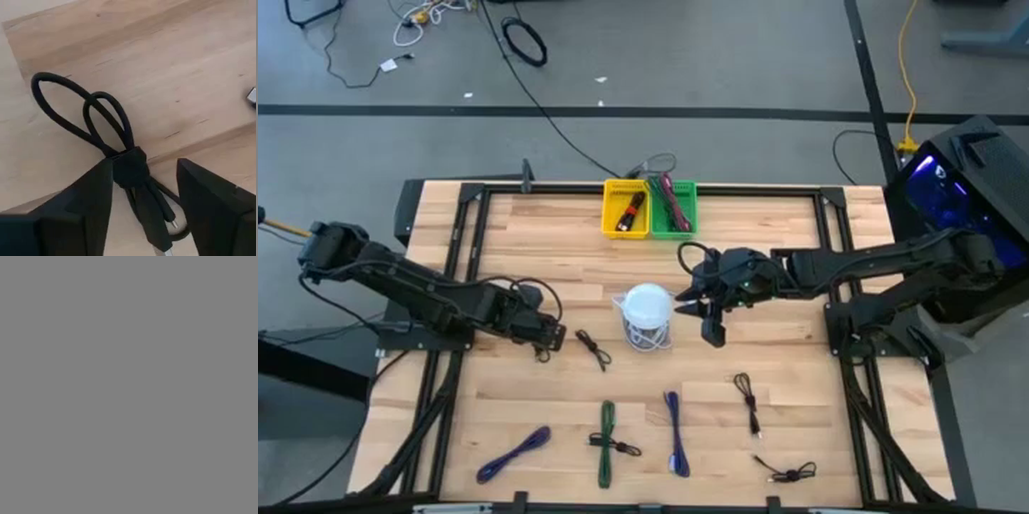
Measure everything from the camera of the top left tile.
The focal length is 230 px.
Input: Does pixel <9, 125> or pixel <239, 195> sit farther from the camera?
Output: I'd go with pixel <9, 125>.
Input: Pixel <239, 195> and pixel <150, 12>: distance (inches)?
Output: Looks like 4.0 inches.
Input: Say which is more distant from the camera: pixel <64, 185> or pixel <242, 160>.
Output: That's pixel <242, 160>.
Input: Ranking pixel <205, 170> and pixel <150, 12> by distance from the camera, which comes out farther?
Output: Pixel <150, 12> is the more distant one.
